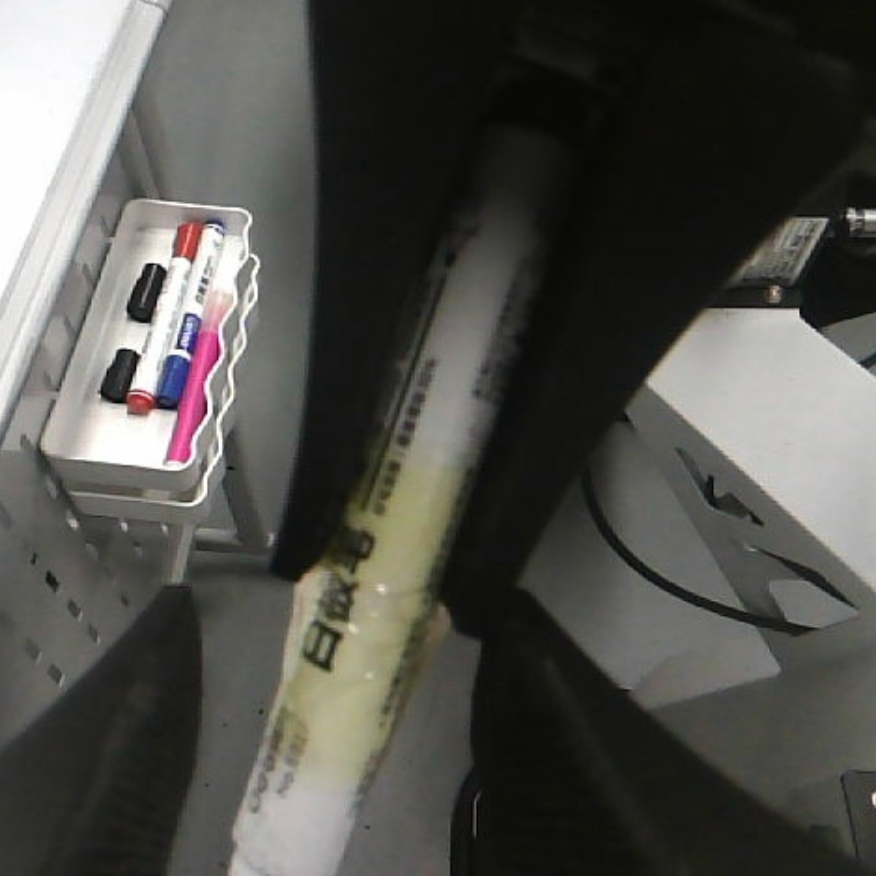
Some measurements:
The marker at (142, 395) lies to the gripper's left.
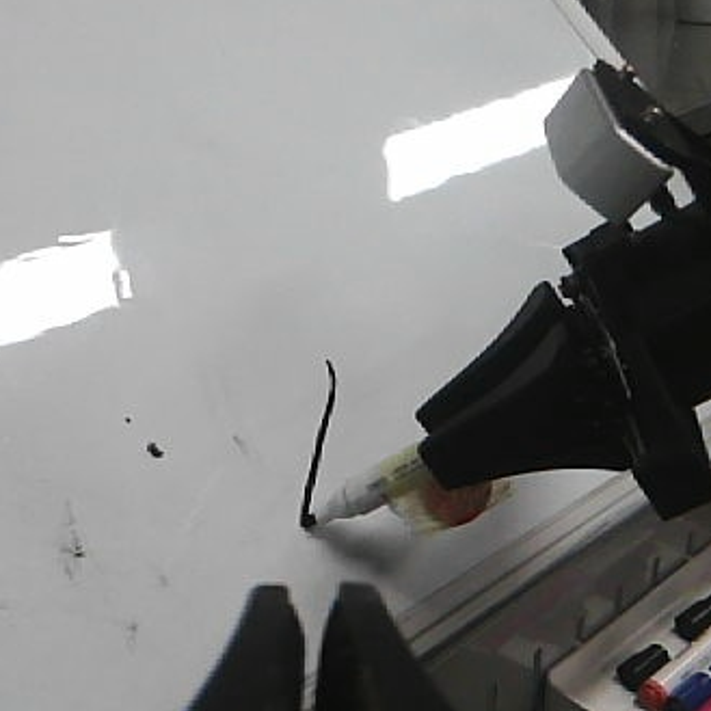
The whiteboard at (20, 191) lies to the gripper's left.
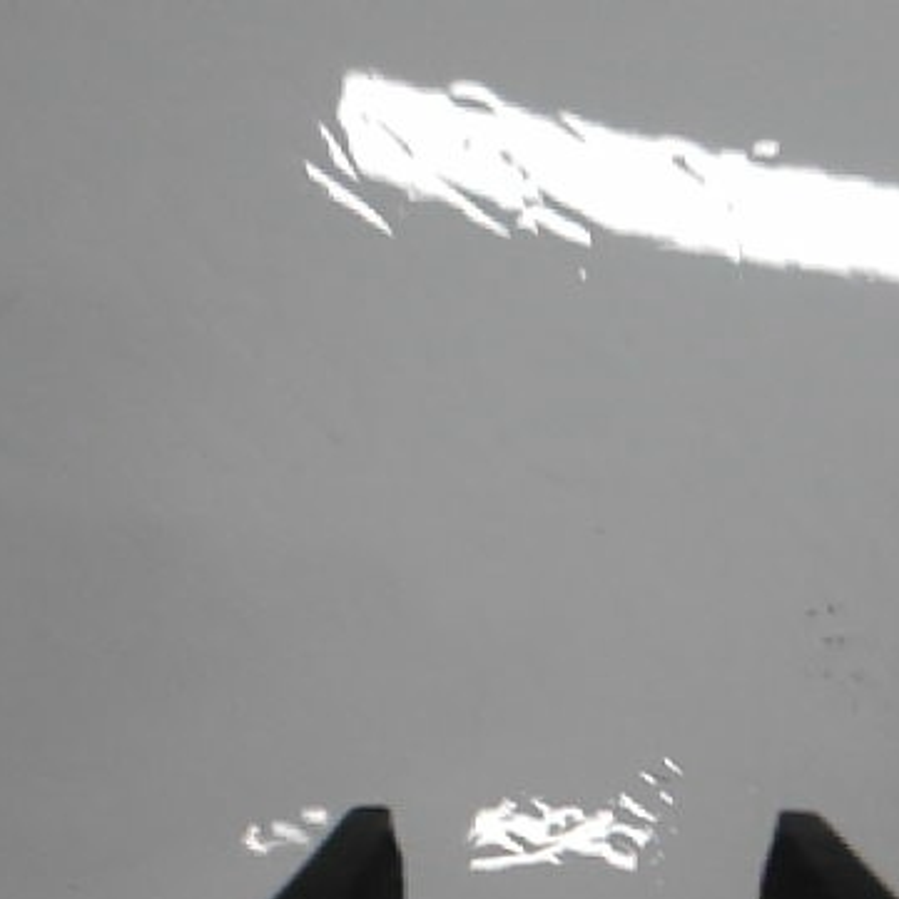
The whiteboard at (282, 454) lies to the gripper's left.
